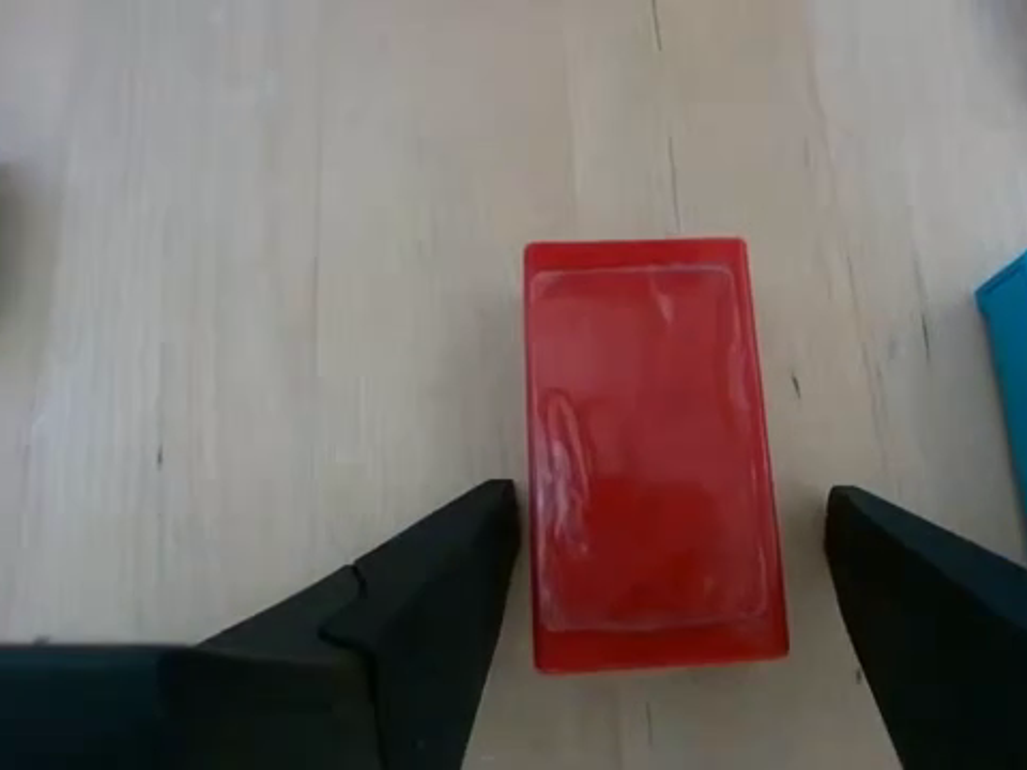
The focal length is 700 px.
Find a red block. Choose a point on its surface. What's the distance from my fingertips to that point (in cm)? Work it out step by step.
Where the fingertips would meet: at (667, 513), depth ≈ 11.0 cm
Red block: at (655, 563), depth ≈ 8.9 cm
Ahead = object depth - fingertip depth = 8.9 - 11.0 = -2.1 cm
Right of the fingertips ≈ -0.3 cm
Down from the fingertips ≈ 0.3 cm
Straight-line distance = sqrt(ahead^2 + right^2 + down^2) = sqrt((-2.1)^2 + (-0.3)^2 + 0.3^2) = 2.1 cm
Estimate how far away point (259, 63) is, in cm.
12.5
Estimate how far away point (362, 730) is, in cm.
5.7
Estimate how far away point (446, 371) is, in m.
0.112
